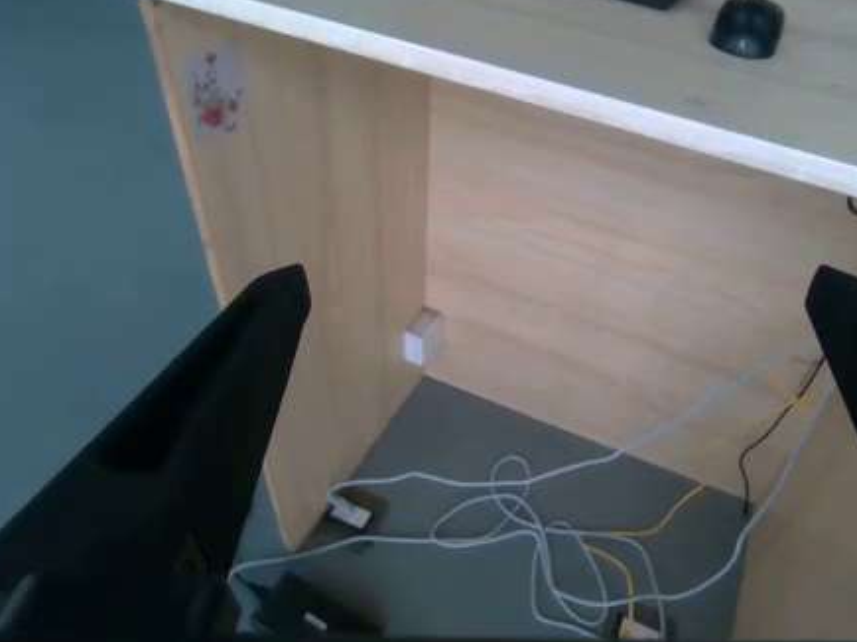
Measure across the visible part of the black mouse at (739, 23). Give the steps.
Real size: about 4.9 cm
Endpoints: (717, 16), (779, 36)
Apparent size = sqrt((779 - 717)^2 + (36 - 16)^2) = 65 px
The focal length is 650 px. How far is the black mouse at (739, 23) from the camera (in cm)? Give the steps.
Depth = focal length * real size / apparent size = 650 * 4.9 / 65 = 49.0 cm
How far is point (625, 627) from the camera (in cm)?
111.9
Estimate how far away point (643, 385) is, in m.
1.242
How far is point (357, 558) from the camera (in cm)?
118.7
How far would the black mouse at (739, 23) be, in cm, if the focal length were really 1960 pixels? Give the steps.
Depth = focal length * real size / apparent size = 1960 * 4.9 / 65 = 147.8 cm
